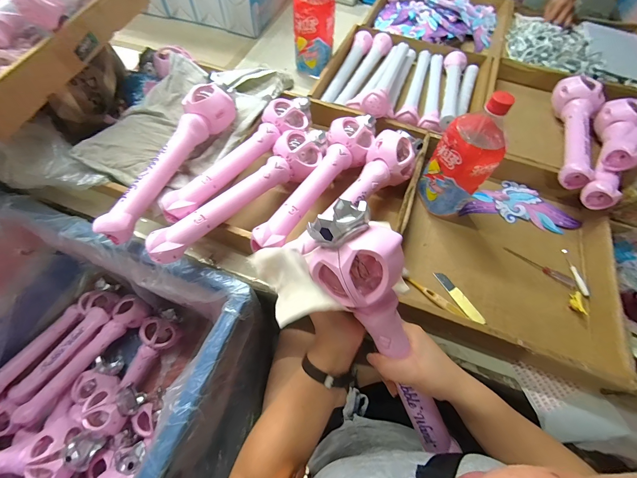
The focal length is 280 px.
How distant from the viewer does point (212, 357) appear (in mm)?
387

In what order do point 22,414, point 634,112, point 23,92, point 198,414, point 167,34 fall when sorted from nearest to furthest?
point 198,414, point 23,92, point 634,112, point 22,414, point 167,34

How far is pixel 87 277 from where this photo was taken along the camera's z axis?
80.1 centimetres

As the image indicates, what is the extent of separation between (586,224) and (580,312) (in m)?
0.19

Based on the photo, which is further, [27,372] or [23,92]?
[27,372]

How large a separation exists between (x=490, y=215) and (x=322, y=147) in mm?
356

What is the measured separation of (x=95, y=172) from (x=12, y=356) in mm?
589

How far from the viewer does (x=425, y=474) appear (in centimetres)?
25.8

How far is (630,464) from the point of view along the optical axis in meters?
0.46

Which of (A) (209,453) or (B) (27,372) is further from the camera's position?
(B) (27,372)

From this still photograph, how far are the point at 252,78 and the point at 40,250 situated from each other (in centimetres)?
63.6

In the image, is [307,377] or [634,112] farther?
[634,112]

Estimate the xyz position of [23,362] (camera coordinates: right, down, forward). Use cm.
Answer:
(-72.2, 30.2, 67.7)

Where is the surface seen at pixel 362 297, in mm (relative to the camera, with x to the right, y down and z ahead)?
(44, 59, 277)

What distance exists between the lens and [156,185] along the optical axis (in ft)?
1.52

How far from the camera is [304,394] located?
30.8 centimetres

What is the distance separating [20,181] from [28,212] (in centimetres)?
5.4

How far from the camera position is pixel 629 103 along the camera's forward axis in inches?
23.16

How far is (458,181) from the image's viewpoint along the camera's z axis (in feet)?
1.49

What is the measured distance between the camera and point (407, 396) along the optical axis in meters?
0.32

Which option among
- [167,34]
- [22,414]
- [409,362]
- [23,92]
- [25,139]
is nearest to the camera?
[409,362]

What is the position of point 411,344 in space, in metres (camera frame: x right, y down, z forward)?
(0.105, 0.119, 0.312)

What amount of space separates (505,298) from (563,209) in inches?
9.79
